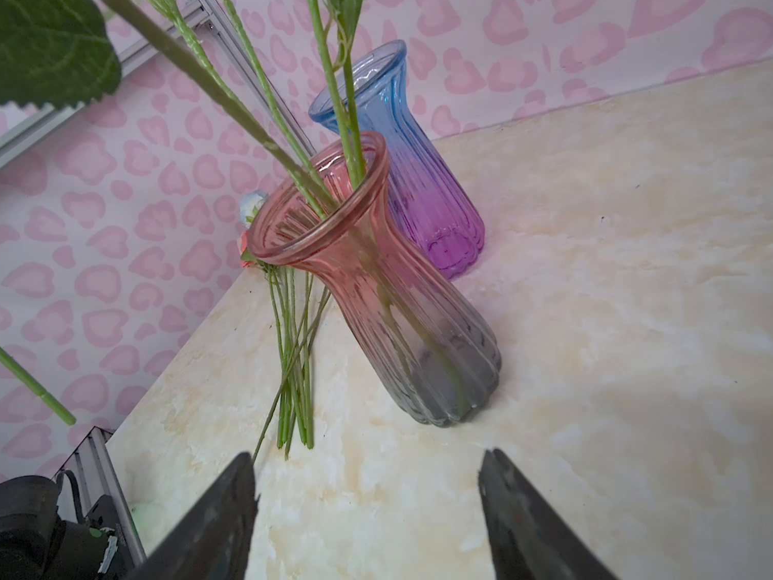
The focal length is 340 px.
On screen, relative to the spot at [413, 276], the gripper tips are lower.
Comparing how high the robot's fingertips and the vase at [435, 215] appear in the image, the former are lower.
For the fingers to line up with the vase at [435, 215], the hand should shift 72 millimetres right.
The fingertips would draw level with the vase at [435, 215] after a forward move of 293 millimetres.
